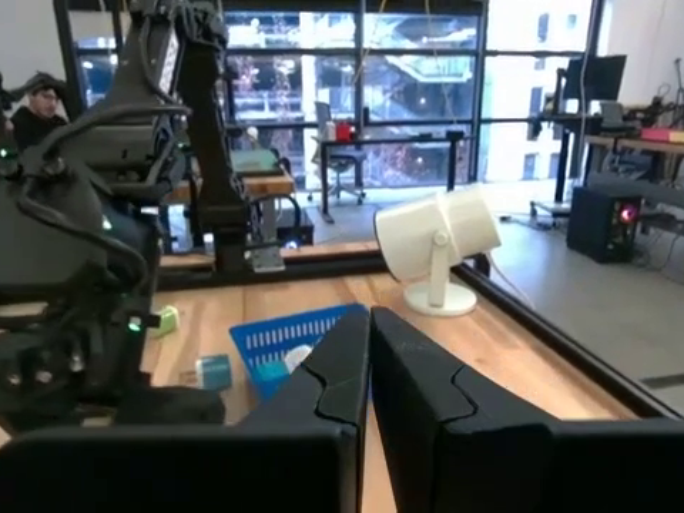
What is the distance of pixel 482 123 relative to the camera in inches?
176.08

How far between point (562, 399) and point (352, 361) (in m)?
0.45

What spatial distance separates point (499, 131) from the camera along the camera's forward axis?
14.841 feet

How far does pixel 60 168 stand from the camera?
0.828 feet

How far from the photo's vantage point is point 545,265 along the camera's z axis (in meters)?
3.15

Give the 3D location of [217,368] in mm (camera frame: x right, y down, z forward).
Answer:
(-126, 113, 467)

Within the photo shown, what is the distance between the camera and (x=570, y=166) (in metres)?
3.88

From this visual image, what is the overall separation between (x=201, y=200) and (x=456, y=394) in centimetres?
65.0

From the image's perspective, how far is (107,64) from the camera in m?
3.24

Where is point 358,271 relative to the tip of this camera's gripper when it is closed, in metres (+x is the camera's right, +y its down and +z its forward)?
(0.019, 0.007, 0.672)

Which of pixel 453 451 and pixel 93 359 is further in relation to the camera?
pixel 93 359

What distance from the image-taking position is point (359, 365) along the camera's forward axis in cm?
7.6

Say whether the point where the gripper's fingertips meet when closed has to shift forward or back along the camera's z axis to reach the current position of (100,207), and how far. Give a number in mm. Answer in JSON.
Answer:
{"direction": "forward", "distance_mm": 161}

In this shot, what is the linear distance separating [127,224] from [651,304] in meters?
2.93

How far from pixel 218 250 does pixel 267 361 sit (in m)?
0.30

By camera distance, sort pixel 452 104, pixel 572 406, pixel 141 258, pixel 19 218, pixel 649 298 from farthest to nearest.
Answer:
1. pixel 452 104
2. pixel 649 298
3. pixel 572 406
4. pixel 141 258
5. pixel 19 218

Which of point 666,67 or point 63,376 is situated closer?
point 63,376

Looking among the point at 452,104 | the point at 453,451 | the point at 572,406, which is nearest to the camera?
the point at 453,451

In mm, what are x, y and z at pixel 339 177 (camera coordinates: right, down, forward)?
(-21, -736, 4314)

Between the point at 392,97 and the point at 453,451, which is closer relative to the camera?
the point at 453,451

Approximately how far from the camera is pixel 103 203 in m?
0.28

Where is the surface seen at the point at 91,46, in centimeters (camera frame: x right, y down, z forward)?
(-176.8, -148.6, 319.9)

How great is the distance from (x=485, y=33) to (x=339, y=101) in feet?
4.84

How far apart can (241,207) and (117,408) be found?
0.44m

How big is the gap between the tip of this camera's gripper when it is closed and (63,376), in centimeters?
23.3

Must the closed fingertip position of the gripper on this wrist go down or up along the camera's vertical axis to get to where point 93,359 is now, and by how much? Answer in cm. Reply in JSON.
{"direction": "down", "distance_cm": 4.5}

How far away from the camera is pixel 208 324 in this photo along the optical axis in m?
0.61
